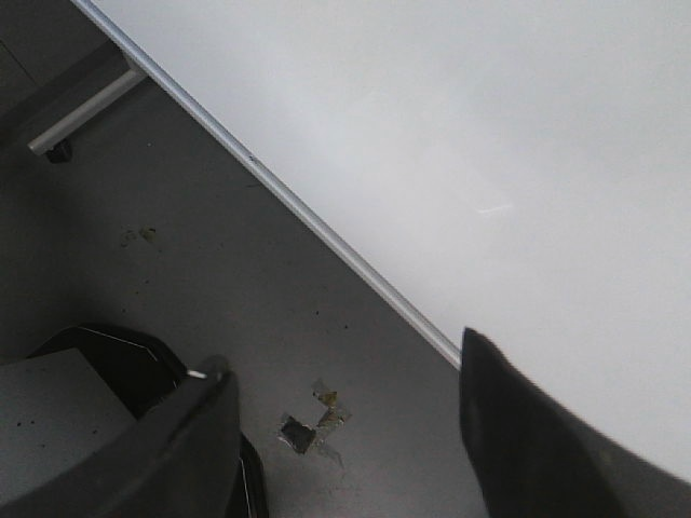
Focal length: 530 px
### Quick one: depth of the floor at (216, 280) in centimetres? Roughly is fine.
113 cm

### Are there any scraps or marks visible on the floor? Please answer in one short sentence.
Yes, there are scraps and marks on the floor.

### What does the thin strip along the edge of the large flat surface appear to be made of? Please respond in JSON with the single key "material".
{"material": "metal"}

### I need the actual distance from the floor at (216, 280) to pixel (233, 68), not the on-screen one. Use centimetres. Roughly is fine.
73 cm

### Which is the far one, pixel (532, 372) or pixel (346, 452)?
pixel (346, 452)

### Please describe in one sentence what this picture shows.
The picture shows a large white panel with a thin silver edge above a dark grey floor bearing a few scraps, with a grey and black object at the lower left and blurred dark gripper fingers in the foreground.

